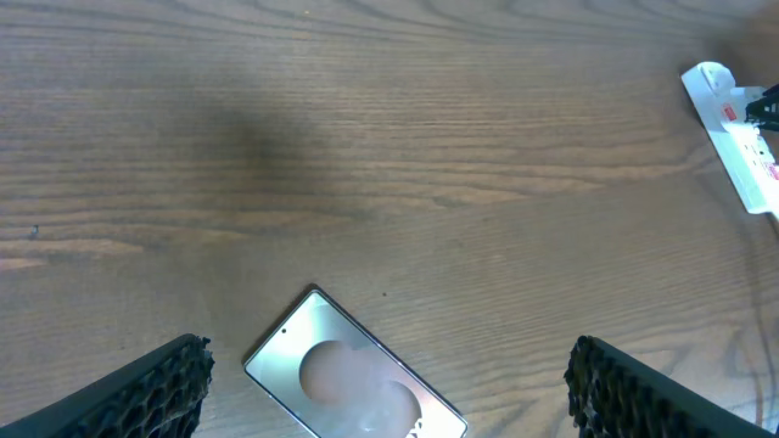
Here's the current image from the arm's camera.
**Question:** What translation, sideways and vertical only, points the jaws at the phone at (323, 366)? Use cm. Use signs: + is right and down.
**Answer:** -5.1, +15.4

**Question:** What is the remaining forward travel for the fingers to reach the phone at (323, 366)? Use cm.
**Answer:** 14.3

